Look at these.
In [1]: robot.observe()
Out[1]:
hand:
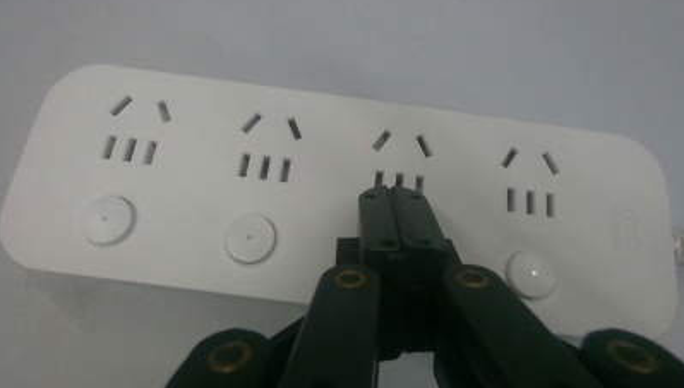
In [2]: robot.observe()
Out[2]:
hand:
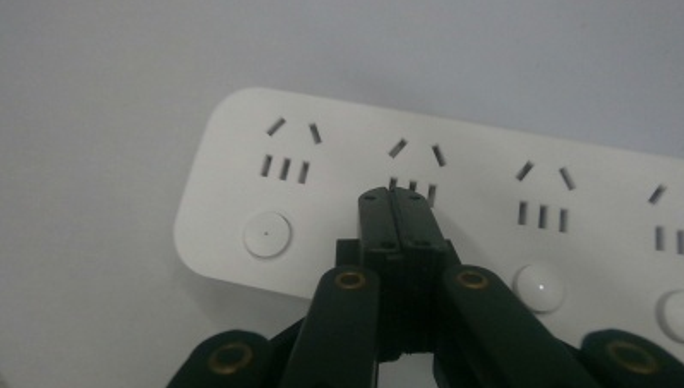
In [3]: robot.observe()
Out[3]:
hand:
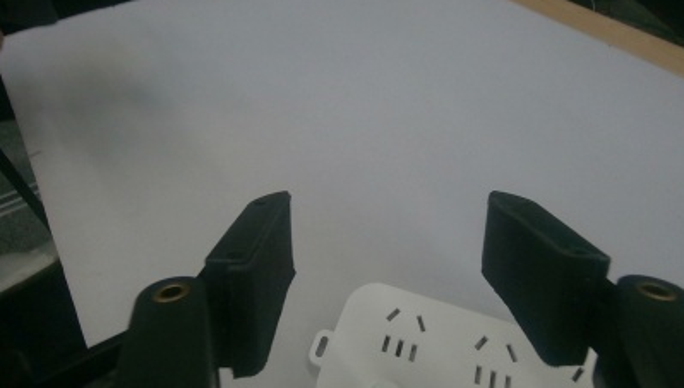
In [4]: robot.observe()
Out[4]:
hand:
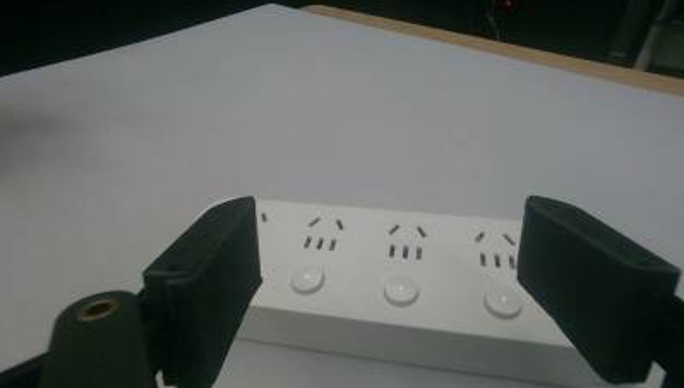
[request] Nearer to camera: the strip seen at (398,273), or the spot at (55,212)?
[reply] the strip seen at (398,273)
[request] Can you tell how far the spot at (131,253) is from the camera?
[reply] 228 mm
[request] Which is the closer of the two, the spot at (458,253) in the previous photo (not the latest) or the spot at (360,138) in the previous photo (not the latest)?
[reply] the spot at (458,253) in the previous photo (not the latest)
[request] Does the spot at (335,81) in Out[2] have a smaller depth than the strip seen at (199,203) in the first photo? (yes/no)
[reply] no
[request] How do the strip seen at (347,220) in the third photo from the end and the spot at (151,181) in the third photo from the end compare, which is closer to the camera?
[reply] the strip seen at (347,220) in the third photo from the end
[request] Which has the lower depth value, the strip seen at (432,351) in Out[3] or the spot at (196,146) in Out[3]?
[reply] the strip seen at (432,351) in Out[3]
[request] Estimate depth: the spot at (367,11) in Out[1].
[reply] 169 mm
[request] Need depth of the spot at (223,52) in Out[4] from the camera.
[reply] 495 mm
